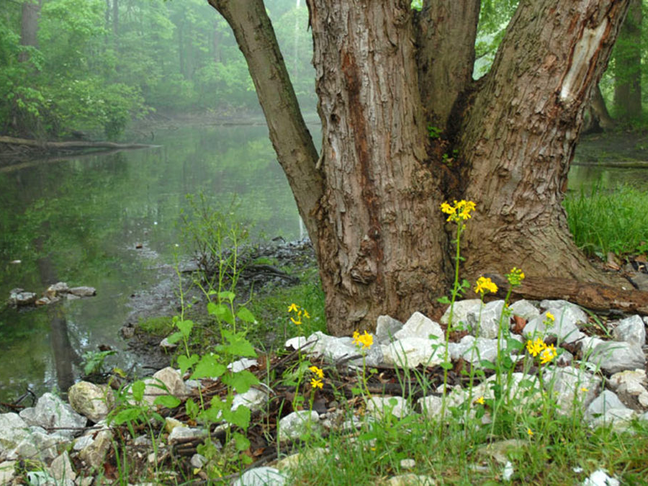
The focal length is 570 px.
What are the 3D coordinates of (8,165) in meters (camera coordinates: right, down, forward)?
(-10.03, -2.45, 17.90)

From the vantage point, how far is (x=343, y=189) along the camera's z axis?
332cm

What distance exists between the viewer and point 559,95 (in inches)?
123

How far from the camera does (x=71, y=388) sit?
11.0 ft

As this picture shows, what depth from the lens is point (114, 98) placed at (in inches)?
948

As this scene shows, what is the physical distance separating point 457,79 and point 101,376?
3.67m

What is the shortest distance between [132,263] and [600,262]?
20.1ft

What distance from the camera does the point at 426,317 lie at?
10.1 ft

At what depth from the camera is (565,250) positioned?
339 cm

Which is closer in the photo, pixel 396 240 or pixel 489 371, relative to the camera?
pixel 489 371

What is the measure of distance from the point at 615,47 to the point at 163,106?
3446cm

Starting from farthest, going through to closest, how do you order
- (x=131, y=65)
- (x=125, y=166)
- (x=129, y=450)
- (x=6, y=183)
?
1. (x=131, y=65)
2. (x=125, y=166)
3. (x=6, y=183)
4. (x=129, y=450)

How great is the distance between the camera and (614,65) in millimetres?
16296

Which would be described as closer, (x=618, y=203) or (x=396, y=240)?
(x=396, y=240)

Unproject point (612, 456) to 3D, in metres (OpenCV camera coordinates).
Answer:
(0.90, 0.67, 1.81)

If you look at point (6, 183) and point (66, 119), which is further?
point (66, 119)

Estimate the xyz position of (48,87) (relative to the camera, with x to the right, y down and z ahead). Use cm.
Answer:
(-1058, -597, 2167)

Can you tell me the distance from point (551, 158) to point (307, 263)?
4728 mm

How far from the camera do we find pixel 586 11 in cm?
301

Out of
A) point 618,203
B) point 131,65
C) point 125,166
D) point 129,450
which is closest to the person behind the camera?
point 129,450

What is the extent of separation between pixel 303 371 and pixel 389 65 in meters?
1.79

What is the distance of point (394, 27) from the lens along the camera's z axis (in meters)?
3.15

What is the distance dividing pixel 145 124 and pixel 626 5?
3546 cm
